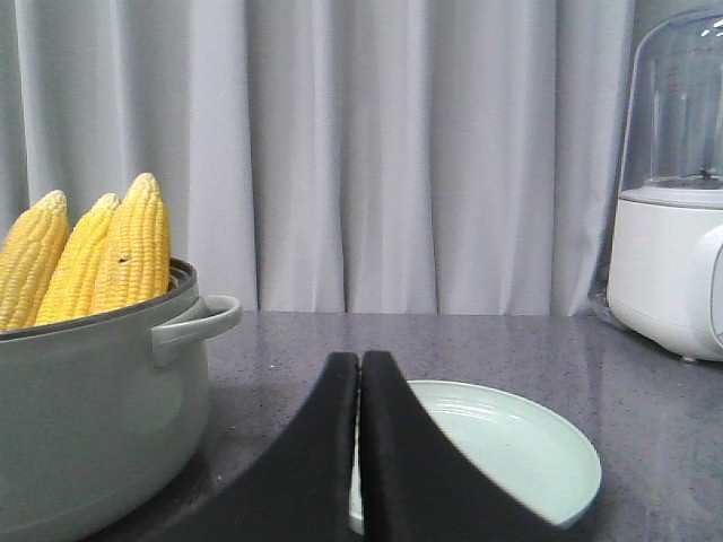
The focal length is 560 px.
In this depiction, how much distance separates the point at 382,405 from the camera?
9.3 centimetres

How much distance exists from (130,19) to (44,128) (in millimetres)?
185

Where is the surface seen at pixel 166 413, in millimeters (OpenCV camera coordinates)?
(-119, 97, 340)

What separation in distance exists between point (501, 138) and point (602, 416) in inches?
15.54

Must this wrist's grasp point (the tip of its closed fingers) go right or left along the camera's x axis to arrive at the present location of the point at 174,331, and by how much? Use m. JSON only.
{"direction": "left", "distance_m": 0.108}

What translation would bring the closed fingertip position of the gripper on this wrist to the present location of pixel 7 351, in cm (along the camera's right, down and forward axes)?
(-17.0, 1.7, 15.0)

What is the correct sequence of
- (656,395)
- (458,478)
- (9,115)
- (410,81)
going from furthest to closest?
(9,115) > (410,81) > (656,395) > (458,478)

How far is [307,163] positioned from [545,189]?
0.318 meters

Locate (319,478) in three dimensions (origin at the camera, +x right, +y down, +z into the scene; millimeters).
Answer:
(-6, 29, 72)

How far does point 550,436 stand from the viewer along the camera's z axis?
0.394 m

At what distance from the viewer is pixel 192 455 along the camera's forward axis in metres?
0.380

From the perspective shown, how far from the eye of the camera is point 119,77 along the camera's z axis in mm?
730

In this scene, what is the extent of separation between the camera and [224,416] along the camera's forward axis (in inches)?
18.60

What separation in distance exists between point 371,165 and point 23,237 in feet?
1.460

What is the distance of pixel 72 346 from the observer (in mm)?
288

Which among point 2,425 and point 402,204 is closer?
point 2,425

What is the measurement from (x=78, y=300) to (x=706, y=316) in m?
0.560

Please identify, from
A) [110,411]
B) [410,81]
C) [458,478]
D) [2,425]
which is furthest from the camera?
[410,81]

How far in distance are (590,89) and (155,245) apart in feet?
1.927

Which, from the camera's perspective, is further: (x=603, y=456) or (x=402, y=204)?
(x=402, y=204)

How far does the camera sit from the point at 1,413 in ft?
0.886

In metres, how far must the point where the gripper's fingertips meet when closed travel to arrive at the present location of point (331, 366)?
0.016

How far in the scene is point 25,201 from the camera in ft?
2.643

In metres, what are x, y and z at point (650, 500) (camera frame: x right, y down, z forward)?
(0.183, 0.159, 0.365)

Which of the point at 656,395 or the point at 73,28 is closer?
the point at 656,395

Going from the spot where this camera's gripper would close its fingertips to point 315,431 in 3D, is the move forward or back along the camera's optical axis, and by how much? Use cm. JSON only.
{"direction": "back", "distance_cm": 3.6}

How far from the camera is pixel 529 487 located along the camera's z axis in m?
0.352
